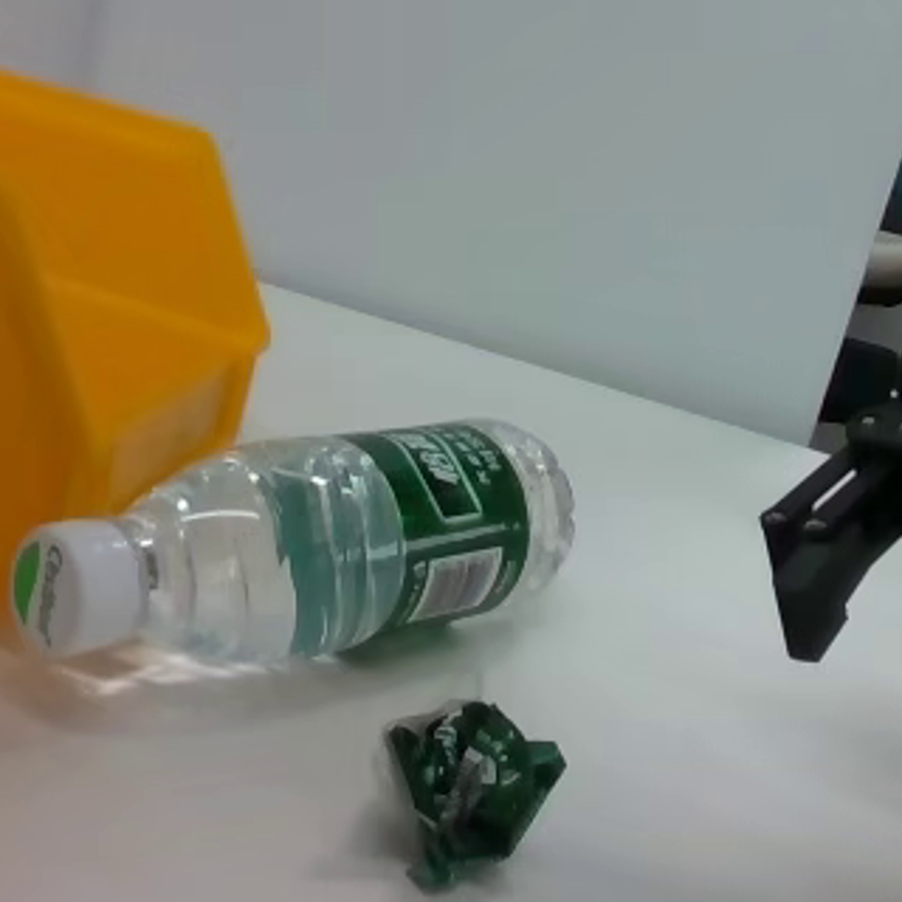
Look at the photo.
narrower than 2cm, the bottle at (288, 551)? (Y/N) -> N
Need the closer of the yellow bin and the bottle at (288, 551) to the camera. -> the bottle
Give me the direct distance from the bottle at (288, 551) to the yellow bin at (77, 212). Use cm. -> 16.3cm
